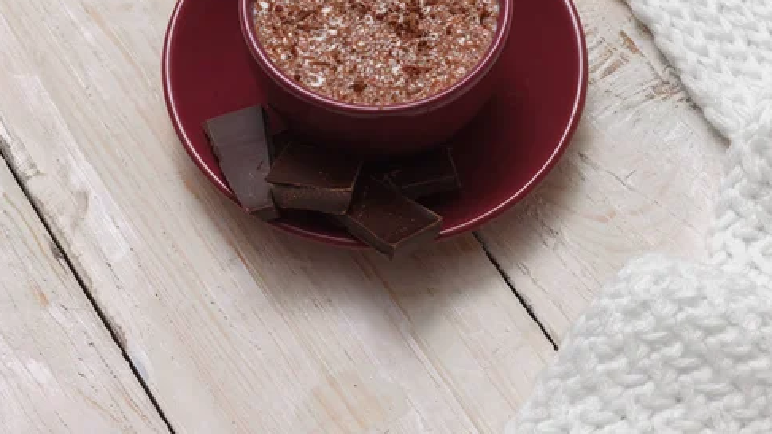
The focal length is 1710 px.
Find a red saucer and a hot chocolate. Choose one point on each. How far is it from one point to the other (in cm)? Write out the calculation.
Red saucer: pixel (477, 148), depth: about 60.8 cm
Hot chocolate: pixel (375, 7), depth: about 57.8 cm
Difference across the image: about 6.0 cm
Depth difference = 60.8 - 57.8 = 3.0 cm
Distance = sqrt(difference across the image^2 + depth difference^2) = sqrt(6.0^2 + 3.0^2) = 6.7 cm
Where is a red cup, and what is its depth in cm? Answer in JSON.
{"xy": [372, 116], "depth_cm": 55.8}
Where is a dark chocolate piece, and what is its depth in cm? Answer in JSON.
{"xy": [245, 156], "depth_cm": 58.5}
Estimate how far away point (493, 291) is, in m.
0.61
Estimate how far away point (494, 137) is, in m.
0.61
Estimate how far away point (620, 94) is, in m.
0.64
